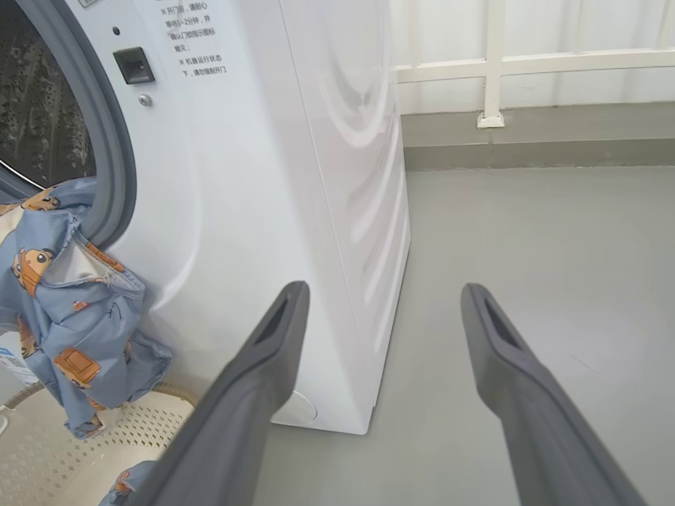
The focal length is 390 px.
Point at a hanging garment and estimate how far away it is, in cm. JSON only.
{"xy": [61, 295], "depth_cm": 31.0}
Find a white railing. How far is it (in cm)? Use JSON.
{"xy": [579, 59], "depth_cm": 80.7}
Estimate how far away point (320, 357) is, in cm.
34.0
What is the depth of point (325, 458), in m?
0.432
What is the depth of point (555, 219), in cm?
71.0
